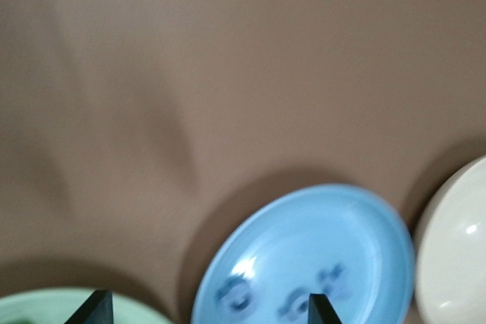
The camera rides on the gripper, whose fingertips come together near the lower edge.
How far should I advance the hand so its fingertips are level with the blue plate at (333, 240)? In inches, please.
4.5in.
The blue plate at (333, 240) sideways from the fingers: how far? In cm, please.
9.5cm right.
